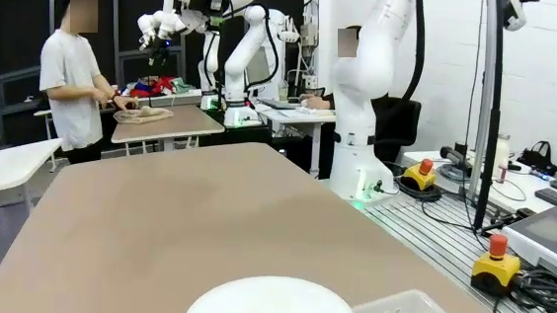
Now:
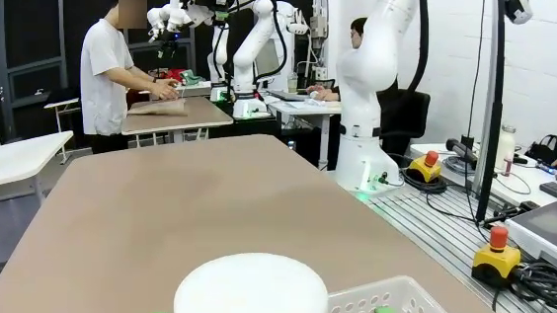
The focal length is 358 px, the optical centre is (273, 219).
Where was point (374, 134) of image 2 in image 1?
[369, 142]
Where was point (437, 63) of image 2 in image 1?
[429, 71]
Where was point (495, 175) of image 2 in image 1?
[491, 182]
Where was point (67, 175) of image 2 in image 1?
[56, 183]
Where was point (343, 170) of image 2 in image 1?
[337, 178]
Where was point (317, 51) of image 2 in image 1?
[307, 60]
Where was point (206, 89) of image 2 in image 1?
[197, 97]
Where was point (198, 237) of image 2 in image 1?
[194, 249]
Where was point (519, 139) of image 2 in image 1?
[513, 146]
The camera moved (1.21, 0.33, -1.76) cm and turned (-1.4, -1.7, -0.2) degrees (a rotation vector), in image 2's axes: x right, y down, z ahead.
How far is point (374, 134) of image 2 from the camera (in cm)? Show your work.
Same point in image 1: (369, 142)
Lens distortion: small
Corrected for the turn = (369, 142) rotated by (1.4, 1.7, 0.2) degrees = (381, 132)
Disparity in x = 381 - 374 = 7 px, too small to triangulate
Estimated depth ≈ 92.5 cm
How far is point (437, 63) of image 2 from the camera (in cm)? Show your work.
Same point in image 1: (429, 71)
Lens distortion: too large to triangulate
Estimated depth ≈ 294.4 cm
